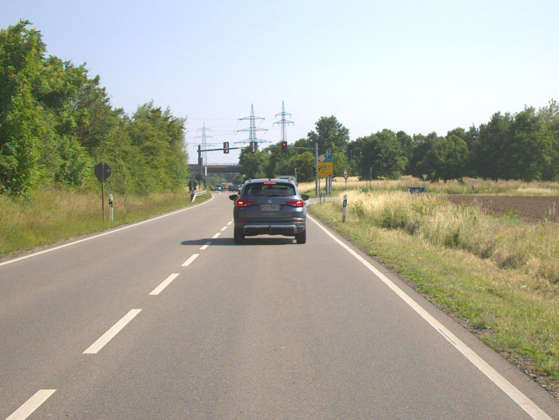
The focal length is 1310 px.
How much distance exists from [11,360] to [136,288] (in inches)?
285

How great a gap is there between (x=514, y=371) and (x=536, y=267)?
1226 centimetres

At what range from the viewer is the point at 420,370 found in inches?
420

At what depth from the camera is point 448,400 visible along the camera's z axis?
918 cm

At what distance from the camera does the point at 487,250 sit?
2789 cm

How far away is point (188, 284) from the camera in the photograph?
62.2 feet

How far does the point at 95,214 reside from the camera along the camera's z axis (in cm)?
4495

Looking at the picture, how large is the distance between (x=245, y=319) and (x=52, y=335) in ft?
7.97

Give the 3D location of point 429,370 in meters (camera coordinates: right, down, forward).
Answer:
(1.22, 1.30, 10.70)

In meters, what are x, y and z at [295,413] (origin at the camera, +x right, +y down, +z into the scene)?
(0.11, 1.29, 8.37)

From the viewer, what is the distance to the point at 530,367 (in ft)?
36.1

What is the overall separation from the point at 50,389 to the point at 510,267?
15267 mm

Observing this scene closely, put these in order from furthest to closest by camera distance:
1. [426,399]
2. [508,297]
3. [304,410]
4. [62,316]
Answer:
[508,297], [62,316], [426,399], [304,410]

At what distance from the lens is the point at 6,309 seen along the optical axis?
15522 mm

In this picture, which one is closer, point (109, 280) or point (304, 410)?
point (304, 410)

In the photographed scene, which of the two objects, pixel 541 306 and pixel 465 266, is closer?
pixel 541 306

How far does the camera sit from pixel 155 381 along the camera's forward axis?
10.0 m

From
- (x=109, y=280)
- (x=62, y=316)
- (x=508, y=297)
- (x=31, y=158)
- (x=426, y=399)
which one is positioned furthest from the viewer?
(x=31, y=158)

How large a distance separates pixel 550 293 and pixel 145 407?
10.5 m

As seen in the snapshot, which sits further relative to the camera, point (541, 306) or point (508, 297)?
point (508, 297)

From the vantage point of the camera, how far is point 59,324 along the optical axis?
13890 millimetres

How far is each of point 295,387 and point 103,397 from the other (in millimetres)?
1406

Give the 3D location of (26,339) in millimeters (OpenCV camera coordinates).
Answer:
(-2436, 1232, 12696)
